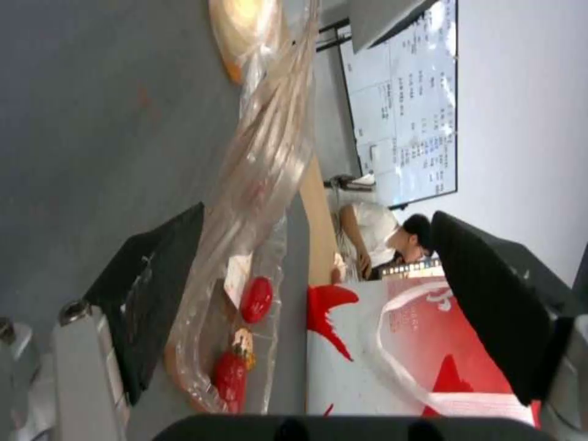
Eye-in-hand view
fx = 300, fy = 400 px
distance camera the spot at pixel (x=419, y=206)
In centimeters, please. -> 329.6 cm
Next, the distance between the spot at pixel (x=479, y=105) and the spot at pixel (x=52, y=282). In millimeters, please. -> 3131 mm
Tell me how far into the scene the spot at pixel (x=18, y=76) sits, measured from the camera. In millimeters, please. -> 112 mm
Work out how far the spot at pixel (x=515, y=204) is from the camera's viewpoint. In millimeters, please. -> 2991 mm
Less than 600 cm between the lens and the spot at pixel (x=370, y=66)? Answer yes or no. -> yes
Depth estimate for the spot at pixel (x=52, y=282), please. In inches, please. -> 4.5 in
